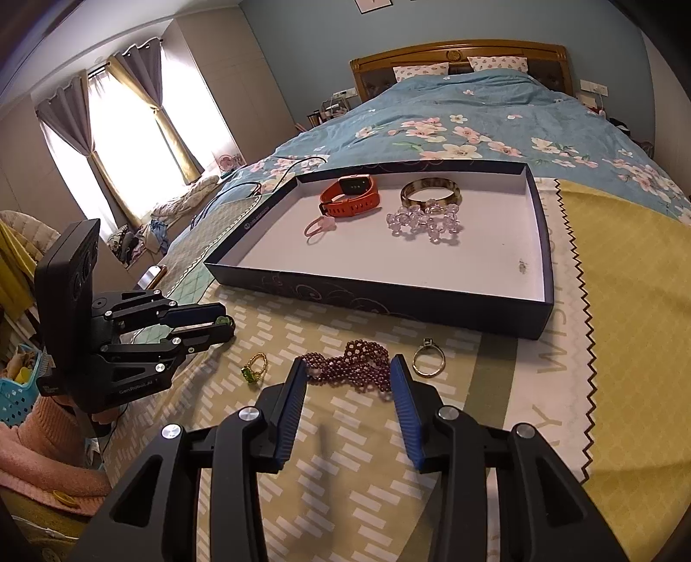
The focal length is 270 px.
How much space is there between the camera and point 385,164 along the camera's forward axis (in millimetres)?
275

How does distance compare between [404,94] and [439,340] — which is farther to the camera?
[404,94]

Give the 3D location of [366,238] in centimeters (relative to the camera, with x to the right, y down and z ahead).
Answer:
(1.8, -5.5, 23.4)

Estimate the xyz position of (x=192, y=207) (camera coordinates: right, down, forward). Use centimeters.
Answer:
(-126.4, -75.6, 181.8)

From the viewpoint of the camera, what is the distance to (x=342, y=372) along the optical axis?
0.494 ft

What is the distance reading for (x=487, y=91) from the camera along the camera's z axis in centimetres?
101.0

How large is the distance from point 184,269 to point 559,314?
0.431 m

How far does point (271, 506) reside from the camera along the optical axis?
10.5 cm

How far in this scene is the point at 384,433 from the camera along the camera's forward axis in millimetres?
120

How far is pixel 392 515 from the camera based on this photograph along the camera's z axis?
90 millimetres

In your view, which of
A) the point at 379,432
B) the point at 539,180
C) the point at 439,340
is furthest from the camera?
the point at 539,180

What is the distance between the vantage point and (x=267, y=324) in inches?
7.97

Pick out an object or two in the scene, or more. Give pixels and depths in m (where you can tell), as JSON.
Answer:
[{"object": "clear beads", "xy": [425, 222]}, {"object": "watch", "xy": [350, 195]}, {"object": "bedspread", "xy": [626, 302]}, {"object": "silver ring", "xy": [428, 361]}, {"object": "bangle", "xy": [429, 192]}, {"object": "tray", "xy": [545, 242], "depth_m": 0.130}]

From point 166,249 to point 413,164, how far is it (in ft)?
6.894

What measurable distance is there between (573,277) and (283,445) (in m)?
0.198

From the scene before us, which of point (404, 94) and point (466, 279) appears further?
point (404, 94)

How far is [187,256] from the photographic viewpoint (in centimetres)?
37.1
